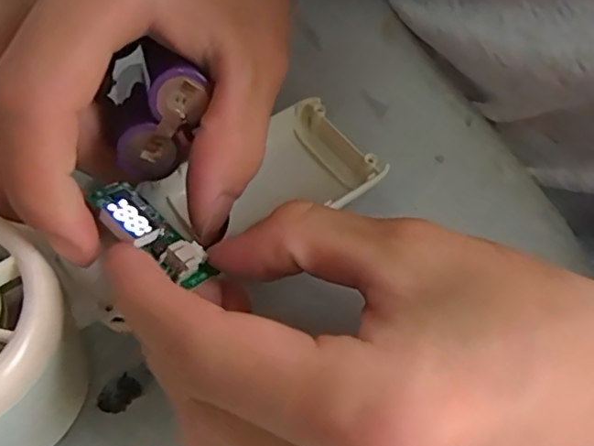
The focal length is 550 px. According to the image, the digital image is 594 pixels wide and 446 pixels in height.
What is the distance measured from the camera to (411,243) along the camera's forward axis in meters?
0.126

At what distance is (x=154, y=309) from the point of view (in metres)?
0.114

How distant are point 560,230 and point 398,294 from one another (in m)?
0.114

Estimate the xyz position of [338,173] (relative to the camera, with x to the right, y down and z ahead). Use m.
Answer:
(0.015, -0.018, 0.204)

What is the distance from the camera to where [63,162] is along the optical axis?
120 mm

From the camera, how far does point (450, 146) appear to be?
217 mm

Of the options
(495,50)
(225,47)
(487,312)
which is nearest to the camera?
(487,312)

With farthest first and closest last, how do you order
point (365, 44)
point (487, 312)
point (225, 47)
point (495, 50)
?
point (365, 44) > point (495, 50) > point (225, 47) > point (487, 312)

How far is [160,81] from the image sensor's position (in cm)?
15.3

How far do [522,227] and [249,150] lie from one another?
0.110 metres

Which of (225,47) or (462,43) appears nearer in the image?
(225,47)

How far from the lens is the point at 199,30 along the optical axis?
0.148m

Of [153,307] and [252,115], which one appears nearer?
[153,307]

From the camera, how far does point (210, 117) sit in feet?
0.495

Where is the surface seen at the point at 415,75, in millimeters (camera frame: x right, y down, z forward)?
(51, -63, 237)

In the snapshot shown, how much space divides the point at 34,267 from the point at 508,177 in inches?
6.62

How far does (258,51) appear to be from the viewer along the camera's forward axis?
156 millimetres

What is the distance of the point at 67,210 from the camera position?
12.3 cm

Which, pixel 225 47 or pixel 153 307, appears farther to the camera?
pixel 225 47

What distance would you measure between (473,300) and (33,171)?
9.6 cm

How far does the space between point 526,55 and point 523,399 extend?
4.99 inches

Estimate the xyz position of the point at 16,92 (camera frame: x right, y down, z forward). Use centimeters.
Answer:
(-5.7, -2.7, 11.4)

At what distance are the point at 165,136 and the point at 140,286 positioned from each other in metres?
0.056
